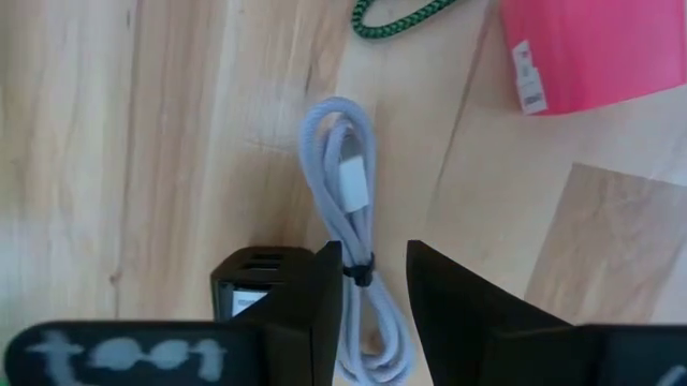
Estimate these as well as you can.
Input: Interpolating halfway from the red-pink block at pixel <601, 48> toward the small black block at pixel <249, 292>, is the new point to the left or right of where you started?
a: left
b: right
Output: a
Input: If objects in the photo were listed from top to bottom, which of the small black block at pixel <249, 292> or the red-pink block at pixel <601, 48> would come later?
a: the red-pink block
b: the small black block
Output: b
Input: If this image is rotated 90 degrees clockwise, would the red-pink block at pixel <601, 48> end up above or below the gripper?
a: above
b: below
Output: b
Input: If y counts upward from the bottom of the image, does min(y of the small black block at pixel <249, 292>, y of the red-pink block at pixel <601, 48>) equal the y of the small black block at pixel <249, 292>?
a: no
b: yes
Output: b
